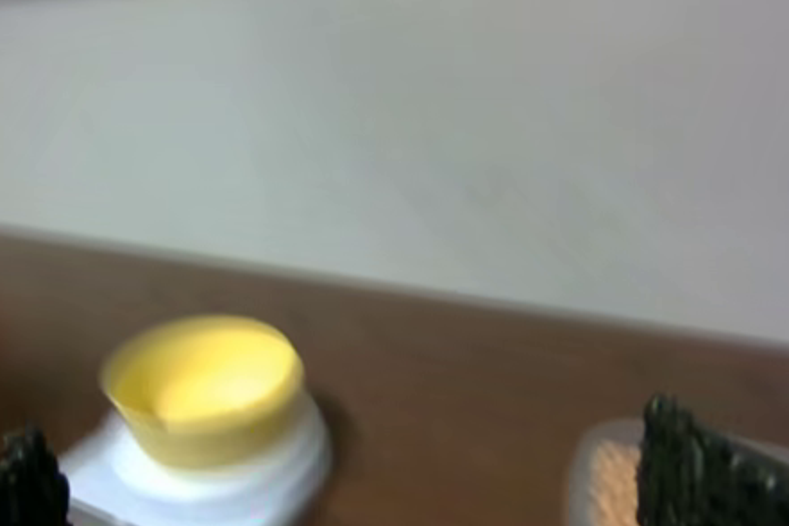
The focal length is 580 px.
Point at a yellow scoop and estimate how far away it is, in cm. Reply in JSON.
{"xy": [203, 378], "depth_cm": 41.8}
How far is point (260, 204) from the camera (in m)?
0.73
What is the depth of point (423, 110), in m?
0.60
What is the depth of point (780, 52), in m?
0.47
